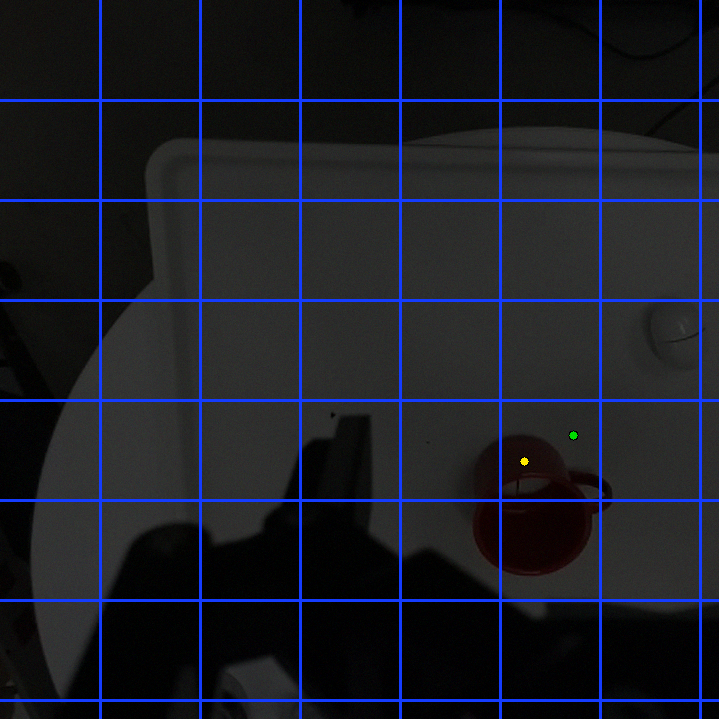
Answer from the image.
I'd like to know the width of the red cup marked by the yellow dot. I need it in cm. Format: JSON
{"answer_cm": 11.1}

